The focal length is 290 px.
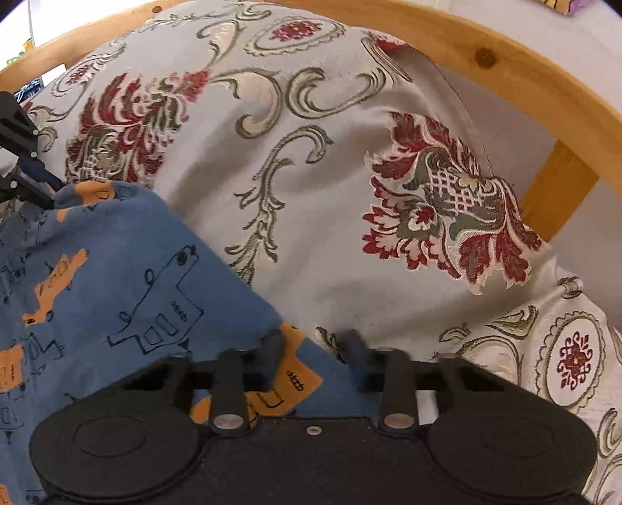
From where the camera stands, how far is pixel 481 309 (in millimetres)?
149

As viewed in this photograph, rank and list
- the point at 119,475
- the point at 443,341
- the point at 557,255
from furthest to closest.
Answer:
1. the point at 557,255
2. the point at 443,341
3. the point at 119,475

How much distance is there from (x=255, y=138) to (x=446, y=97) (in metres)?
0.164

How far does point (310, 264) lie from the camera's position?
180 millimetres

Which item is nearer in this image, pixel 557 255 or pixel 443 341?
pixel 443 341

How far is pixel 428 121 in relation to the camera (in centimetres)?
19.3

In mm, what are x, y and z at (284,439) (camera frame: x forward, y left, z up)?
(50, 6, -35)

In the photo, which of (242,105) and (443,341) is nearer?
(443,341)

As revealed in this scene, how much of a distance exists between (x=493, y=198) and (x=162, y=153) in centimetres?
24.6

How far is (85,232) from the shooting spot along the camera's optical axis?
15.0 centimetres

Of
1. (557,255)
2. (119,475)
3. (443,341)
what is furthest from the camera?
(557,255)

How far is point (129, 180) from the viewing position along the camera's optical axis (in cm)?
18.3

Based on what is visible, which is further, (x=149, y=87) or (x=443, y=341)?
(x=149, y=87)

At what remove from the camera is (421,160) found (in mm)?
185

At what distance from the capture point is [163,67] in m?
0.185

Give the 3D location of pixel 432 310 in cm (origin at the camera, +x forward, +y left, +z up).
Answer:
(15.3, -6.6, -2.5)

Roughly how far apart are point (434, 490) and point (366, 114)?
0.209m

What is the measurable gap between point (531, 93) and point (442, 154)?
0.313 feet

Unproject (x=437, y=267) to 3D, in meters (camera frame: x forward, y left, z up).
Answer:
(0.163, -0.074, 0.000)

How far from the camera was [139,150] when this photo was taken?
0.182 metres

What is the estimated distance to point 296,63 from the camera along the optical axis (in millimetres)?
175

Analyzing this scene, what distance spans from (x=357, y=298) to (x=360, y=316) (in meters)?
0.011

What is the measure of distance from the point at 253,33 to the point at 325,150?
0.138 metres
